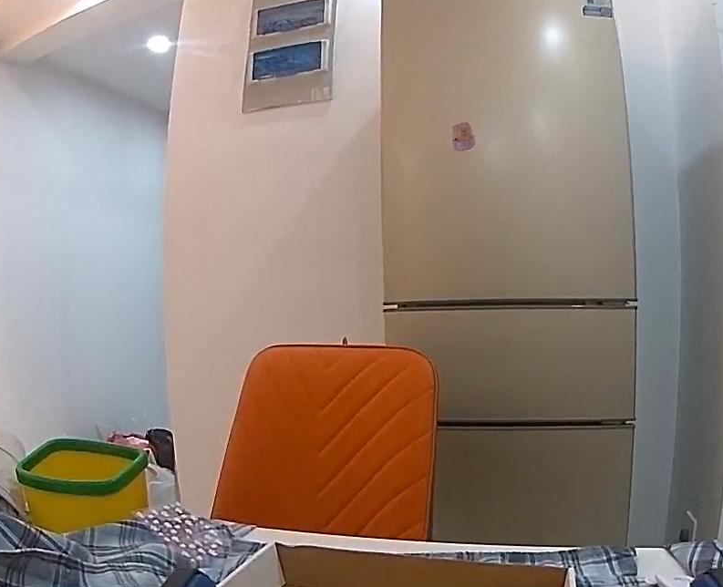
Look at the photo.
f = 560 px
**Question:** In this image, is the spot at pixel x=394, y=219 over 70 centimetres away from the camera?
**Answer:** yes

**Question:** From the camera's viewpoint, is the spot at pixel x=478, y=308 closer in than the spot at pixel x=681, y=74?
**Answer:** yes

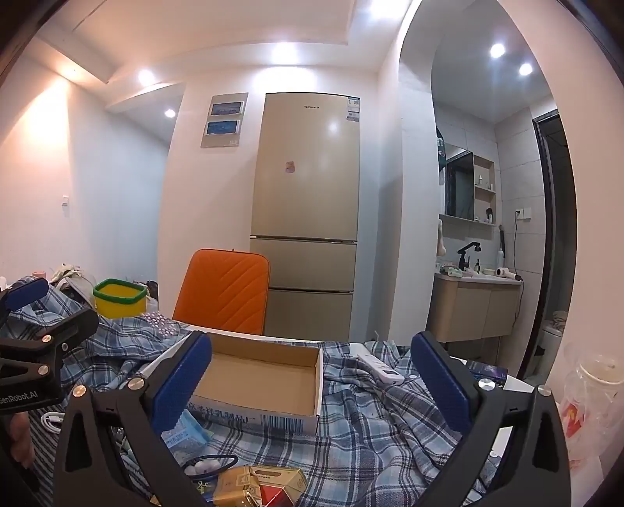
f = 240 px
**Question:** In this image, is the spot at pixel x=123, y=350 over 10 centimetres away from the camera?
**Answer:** yes

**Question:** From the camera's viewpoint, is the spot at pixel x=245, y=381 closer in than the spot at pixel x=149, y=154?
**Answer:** yes

